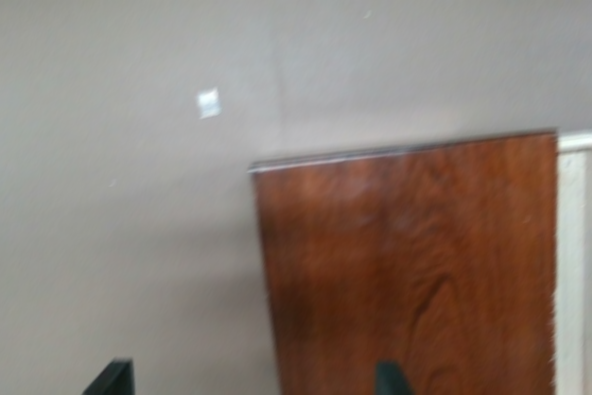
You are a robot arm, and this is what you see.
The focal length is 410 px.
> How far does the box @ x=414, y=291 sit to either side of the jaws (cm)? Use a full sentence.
The horizontal offset in the image from the tool tip to the box @ x=414, y=291 is 12.8 cm to the right.
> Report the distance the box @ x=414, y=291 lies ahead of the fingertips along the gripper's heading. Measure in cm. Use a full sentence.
Along where the gripper points, the separation between its tips and the box @ x=414, y=291 is 19.4 cm.
